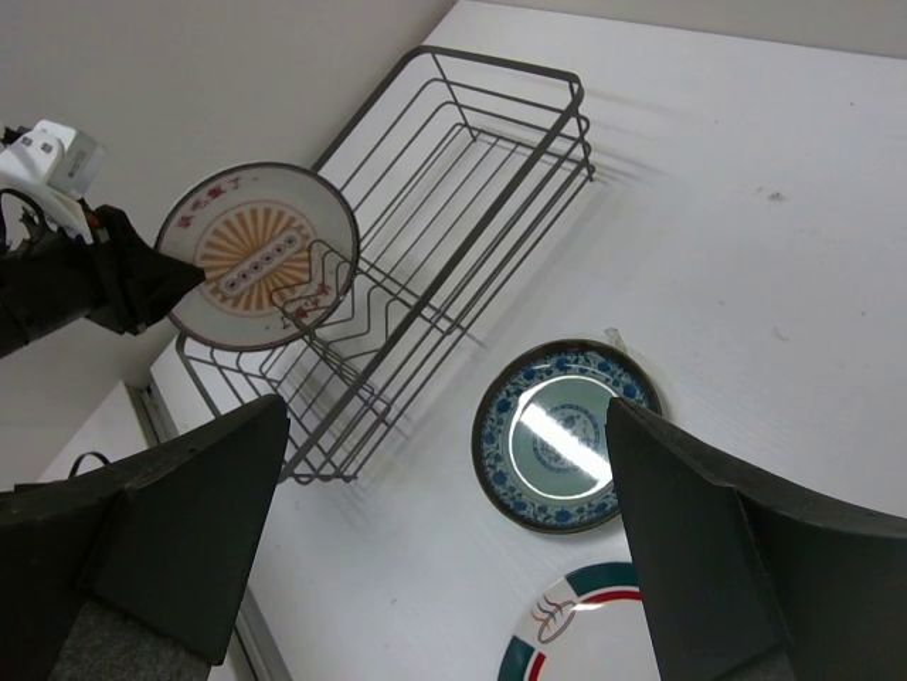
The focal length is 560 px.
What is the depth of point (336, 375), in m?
0.59
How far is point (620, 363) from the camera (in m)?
0.42
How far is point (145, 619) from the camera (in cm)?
8.5
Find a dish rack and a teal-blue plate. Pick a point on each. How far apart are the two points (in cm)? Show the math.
Dish rack: at (458, 169), depth ≈ 63.6 cm
Teal-blue plate: at (540, 446), depth ≈ 43.7 cm
Gap across the image ≈ 28.5 cm
Depth gap = 63.6 - 43.7 = 19.9 cm
Distance = √(gap across the image² + depth gap²) = √(28.5² + 19.9²) = 34.8 cm
